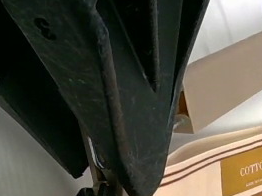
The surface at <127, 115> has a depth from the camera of 10cm.
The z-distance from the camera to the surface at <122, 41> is 10cm.
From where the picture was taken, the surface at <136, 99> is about 11cm away.
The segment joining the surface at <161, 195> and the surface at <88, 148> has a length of 10cm.
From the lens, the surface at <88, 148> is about 14cm away.
